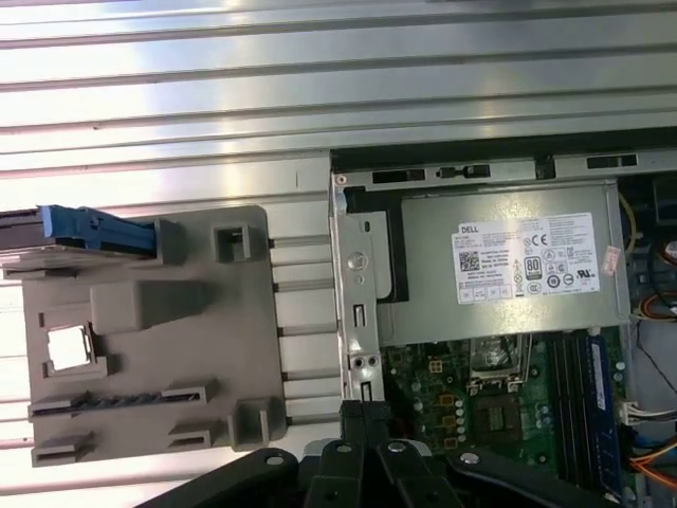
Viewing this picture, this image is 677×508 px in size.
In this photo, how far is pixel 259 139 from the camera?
0.381 m

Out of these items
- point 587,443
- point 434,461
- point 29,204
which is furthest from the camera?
point 29,204

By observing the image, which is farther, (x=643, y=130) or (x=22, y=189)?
(x=22, y=189)

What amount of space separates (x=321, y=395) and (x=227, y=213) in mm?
182

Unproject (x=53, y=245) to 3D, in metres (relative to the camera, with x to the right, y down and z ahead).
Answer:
(-0.149, -0.008, 0.219)

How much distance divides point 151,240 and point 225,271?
68 mm

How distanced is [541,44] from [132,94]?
0.384 metres

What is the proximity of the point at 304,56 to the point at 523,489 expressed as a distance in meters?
0.382

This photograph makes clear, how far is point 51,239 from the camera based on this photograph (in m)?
0.218

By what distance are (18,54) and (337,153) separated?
0.366 metres

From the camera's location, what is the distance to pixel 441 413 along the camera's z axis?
35.5 cm

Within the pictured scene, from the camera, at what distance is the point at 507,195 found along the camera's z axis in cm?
22.2

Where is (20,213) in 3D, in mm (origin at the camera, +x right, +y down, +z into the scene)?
(-167, -25, 219)

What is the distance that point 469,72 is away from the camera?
390mm

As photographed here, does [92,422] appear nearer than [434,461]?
No

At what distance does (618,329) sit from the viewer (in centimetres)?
36.7

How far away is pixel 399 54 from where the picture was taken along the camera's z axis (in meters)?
0.388

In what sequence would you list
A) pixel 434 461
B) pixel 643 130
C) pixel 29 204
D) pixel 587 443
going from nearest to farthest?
1. pixel 434 461
2. pixel 643 130
3. pixel 587 443
4. pixel 29 204

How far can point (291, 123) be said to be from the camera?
383 millimetres

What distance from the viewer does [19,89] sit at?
0.379m

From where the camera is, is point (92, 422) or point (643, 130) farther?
point (92, 422)

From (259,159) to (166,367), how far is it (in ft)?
0.661

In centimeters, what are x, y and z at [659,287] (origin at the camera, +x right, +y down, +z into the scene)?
(26.4, 2.2, 33.8)
